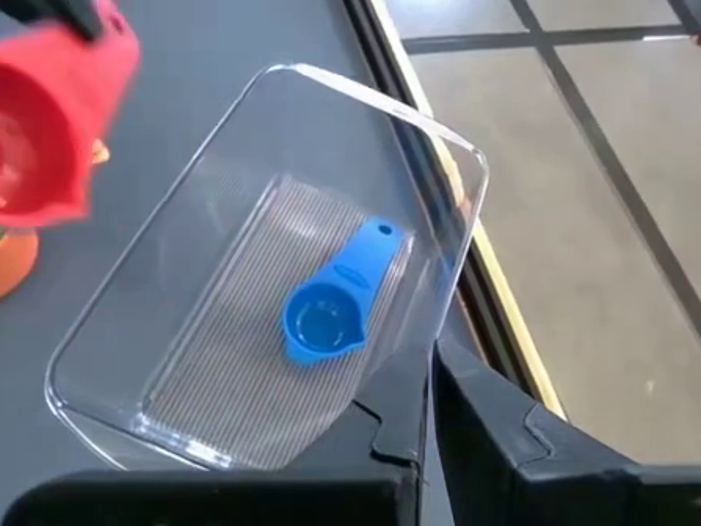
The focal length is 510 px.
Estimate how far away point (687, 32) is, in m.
1.882
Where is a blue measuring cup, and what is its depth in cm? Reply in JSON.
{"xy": [328, 305], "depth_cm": 32.1}
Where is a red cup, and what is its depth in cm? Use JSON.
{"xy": [8, 107], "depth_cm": 17.7}
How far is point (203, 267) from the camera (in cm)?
33.6
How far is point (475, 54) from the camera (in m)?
1.599
